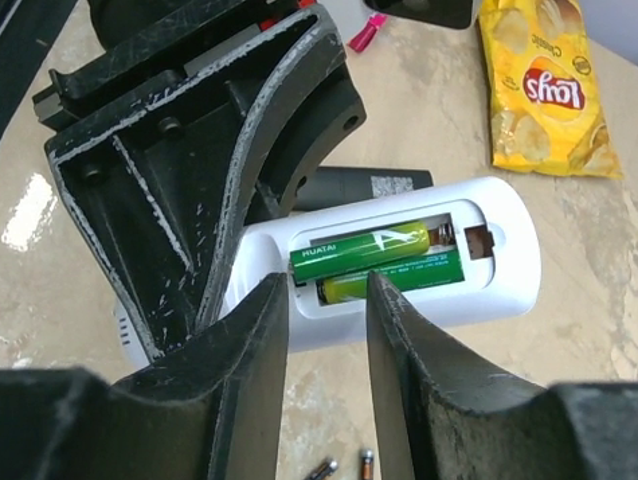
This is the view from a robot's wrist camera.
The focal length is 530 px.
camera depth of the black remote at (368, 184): 0.450 m
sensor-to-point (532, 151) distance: 0.521 m
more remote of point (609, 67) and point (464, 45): point (609, 67)
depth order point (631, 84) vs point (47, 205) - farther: point (631, 84)
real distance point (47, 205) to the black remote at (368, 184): 0.246 m
